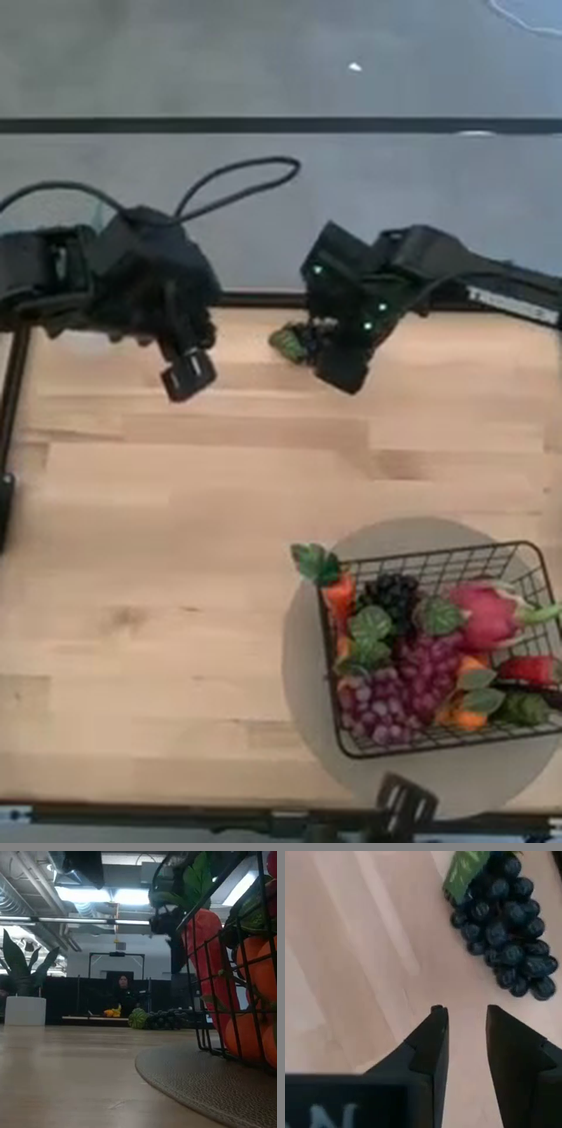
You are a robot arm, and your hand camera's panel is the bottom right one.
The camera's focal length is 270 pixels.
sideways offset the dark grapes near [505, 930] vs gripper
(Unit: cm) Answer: Probably 4.1 centimeters to the right.
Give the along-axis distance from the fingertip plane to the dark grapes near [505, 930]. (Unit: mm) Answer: I'd say 104 millimeters.
